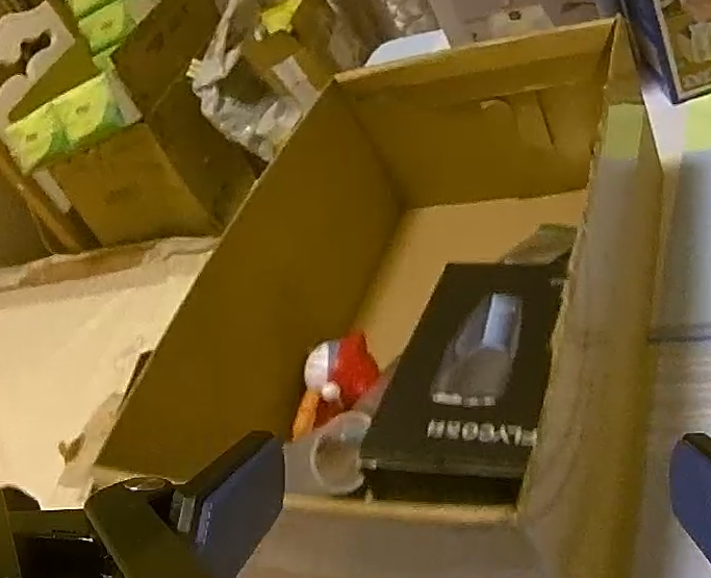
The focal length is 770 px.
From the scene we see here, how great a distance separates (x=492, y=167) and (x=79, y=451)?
79.4 cm

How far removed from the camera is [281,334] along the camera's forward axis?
0.479m

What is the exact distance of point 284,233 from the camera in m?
0.489

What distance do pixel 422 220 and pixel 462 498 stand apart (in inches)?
13.25

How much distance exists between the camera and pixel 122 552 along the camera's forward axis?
8.2 cm

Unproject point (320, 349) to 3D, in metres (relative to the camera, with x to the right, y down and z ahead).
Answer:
(-0.022, 0.036, 0.468)

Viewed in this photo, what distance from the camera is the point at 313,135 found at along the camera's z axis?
1.711ft

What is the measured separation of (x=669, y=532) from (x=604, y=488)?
55 millimetres

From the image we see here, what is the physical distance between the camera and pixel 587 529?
28.8cm

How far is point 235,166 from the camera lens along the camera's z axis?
1461mm

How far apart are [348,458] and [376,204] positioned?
0.780 feet

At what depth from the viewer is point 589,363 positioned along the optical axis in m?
0.306

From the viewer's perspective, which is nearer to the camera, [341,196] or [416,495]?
[416,495]

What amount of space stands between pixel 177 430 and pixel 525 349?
0.612ft

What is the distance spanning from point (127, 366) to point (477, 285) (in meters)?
0.910

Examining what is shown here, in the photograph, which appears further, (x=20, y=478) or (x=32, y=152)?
(x=32, y=152)

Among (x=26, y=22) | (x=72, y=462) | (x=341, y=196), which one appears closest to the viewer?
(x=341, y=196)

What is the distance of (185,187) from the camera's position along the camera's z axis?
1316mm

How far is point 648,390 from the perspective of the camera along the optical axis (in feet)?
1.307

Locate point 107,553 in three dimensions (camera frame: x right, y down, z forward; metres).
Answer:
(-0.030, 0.031, 0.085)

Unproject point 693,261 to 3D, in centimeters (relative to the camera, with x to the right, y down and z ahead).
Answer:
(20.6, -1.6, 44.5)

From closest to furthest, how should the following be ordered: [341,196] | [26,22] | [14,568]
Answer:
1. [14,568]
2. [341,196]
3. [26,22]

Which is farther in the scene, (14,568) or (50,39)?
(50,39)
